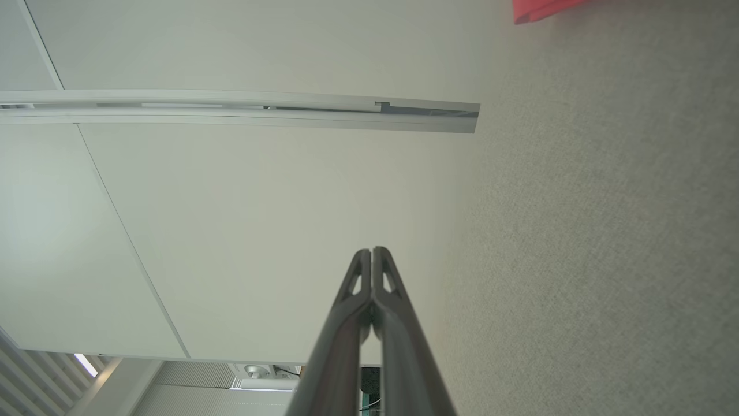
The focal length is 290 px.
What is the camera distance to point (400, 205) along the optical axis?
31.83 inches

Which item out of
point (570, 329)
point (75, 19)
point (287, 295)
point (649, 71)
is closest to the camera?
point (649, 71)

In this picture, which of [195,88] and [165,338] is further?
[165,338]

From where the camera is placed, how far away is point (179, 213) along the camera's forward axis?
2.648ft

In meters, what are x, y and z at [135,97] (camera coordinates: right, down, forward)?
(-0.526, -0.299, 0.622)

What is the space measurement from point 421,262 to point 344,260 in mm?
251

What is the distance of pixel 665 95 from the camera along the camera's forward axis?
0.407 feet

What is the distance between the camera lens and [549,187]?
205 millimetres

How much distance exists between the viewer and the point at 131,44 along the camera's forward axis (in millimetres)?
580

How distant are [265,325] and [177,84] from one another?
813 millimetres

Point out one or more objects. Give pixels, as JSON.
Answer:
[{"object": "garment", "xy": [542, 8]}]

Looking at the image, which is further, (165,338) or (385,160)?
(165,338)

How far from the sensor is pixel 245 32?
0.587m

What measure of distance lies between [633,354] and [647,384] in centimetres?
1.4

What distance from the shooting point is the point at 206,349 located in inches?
44.14

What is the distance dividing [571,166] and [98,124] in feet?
3.207

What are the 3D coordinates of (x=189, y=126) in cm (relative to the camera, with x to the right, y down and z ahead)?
(-43.0, -24.9, 67.5)

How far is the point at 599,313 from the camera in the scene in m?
0.159
